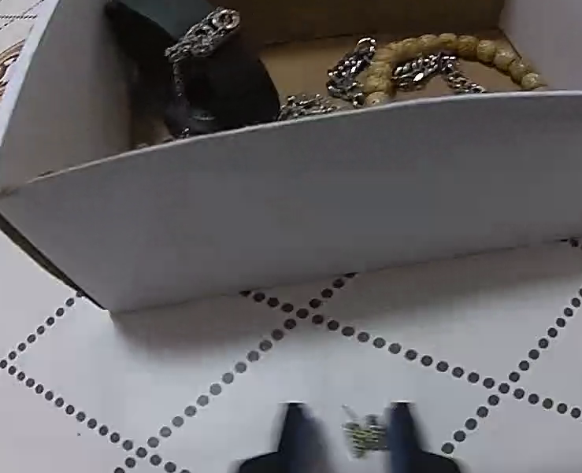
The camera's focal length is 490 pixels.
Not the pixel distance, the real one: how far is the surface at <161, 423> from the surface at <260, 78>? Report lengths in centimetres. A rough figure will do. 11 cm
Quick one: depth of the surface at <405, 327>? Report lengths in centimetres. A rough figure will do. 14 cm
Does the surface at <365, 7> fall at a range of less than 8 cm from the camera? nope
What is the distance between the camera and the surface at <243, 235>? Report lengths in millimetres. 120 mm
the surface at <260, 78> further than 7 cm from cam yep
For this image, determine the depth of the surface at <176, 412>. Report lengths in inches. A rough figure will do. 5 in
